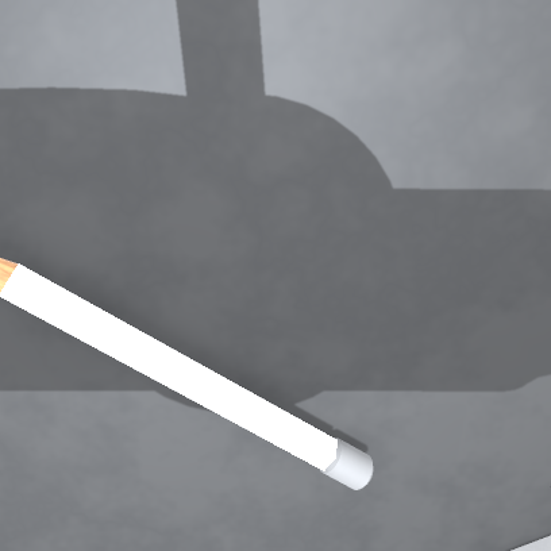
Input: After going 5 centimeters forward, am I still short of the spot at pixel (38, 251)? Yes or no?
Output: No.
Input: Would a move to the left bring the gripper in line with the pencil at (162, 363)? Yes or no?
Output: Yes.
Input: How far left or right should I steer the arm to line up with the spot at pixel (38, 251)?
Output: Left 1.8 inches.
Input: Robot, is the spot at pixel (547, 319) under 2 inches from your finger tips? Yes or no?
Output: No.
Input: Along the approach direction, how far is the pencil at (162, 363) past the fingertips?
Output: Roughly 0.8 inches.
